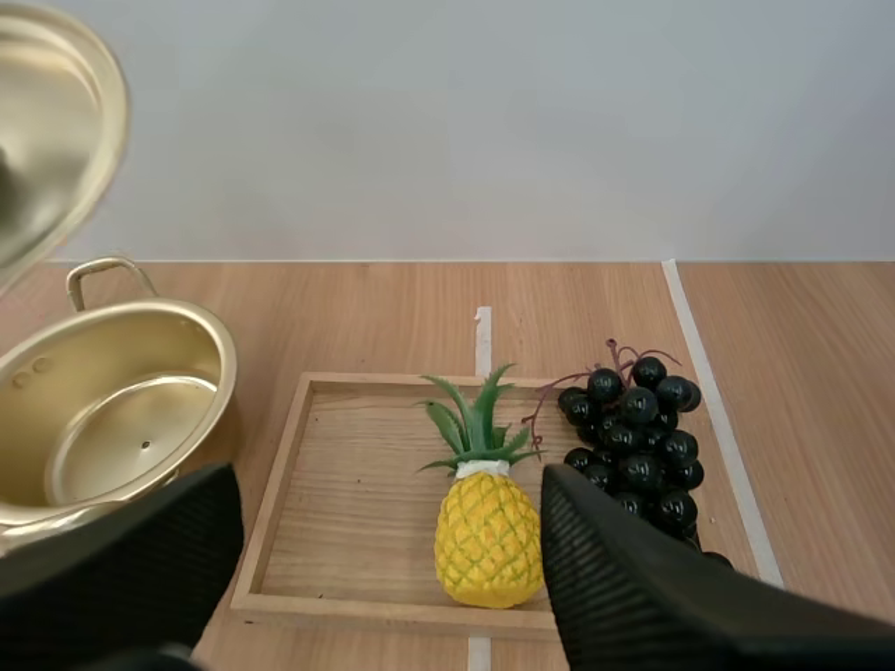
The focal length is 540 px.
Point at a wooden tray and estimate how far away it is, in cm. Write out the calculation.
Pixel: (340, 555)
Endpoints: (393, 628), (408, 376)
Size in pixels = sqrt((408 - 393)^2 + (628 - 376)^2) = 252 px
True size ≈ 15.8 cm
Depth = focal length * true size / size in pixels = 540 * 15.8 / 252 = 33.9 cm
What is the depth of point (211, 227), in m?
0.481
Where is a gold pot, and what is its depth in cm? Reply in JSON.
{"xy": [116, 392], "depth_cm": 39.8}
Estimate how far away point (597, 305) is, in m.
0.452
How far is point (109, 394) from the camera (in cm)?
39.6
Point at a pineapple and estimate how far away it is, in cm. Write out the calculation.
Pixel: (490, 524)
Endpoints: (478, 395), (486, 605)
Size in pixels = sqrt((486 - 478)^2 + (605 - 395)^2) = 210 px
True size ≈ 10.9 cm
Depth = focal length * true size / size in pixels = 540 * 10.9 / 210 = 28.0 cm
